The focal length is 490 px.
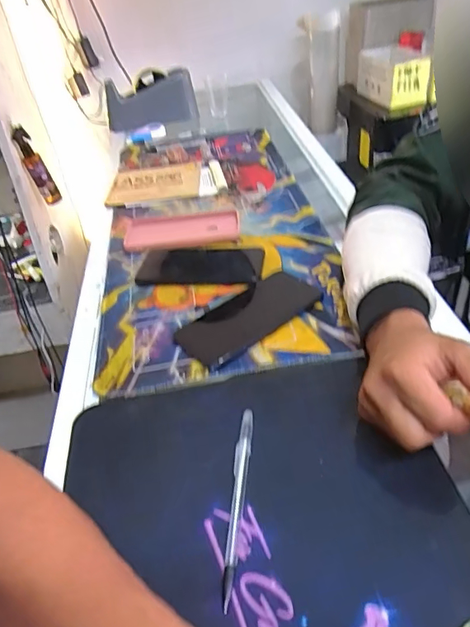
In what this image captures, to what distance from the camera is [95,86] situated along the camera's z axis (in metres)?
1.151

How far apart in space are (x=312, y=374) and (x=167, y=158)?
0.585 m

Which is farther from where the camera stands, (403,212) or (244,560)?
(403,212)

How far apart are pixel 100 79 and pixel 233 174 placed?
0.526 metres

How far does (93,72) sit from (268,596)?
1.118 meters

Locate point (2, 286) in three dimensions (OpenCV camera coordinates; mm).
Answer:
(-543, -62, 1136)

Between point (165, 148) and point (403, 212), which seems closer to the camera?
point (403, 212)

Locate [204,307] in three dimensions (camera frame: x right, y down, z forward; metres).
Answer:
(-0.034, -0.007, 0.551)

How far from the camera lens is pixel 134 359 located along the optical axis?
0.498 m

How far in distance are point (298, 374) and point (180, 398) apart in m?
0.113

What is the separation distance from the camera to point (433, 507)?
1.119 feet

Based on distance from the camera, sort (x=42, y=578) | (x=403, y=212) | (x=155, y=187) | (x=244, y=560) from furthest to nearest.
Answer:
(x=155, y=187), (x=403, y=212), (x=244, y=560), (x=42, y=578)

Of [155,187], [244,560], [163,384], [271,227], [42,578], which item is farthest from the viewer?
[155,187]

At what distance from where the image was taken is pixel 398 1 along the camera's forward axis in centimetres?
112.1

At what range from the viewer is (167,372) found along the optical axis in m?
0.480

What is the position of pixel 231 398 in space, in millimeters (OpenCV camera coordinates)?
(-3, 77, 440)

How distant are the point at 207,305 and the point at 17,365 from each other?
1.353m

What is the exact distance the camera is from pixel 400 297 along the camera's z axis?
1.493 feet

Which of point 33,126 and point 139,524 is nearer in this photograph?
point 139,524

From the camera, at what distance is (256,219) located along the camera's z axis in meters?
0.709

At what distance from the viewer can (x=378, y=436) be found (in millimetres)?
395

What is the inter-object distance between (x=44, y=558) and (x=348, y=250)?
0.406m

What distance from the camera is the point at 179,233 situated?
0.674 metres
